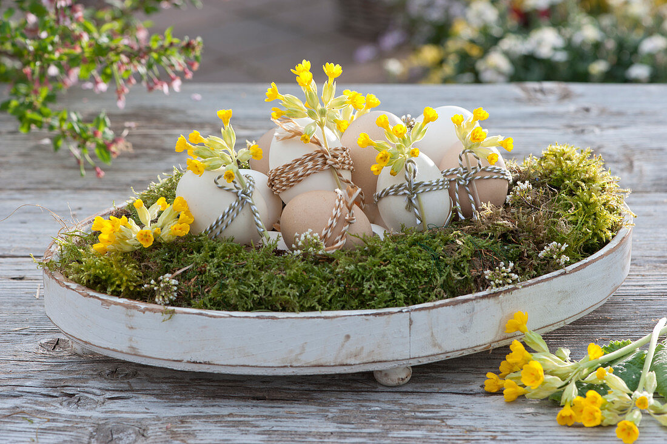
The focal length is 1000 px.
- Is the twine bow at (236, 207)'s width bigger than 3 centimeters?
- yes
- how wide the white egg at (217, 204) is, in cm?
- That'd be about 4.7 centimeters.
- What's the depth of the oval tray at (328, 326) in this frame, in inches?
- Close to 21.7 inches.
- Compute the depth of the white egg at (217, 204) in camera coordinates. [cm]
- Roughly 59.9 centimeters from the viewpoint.
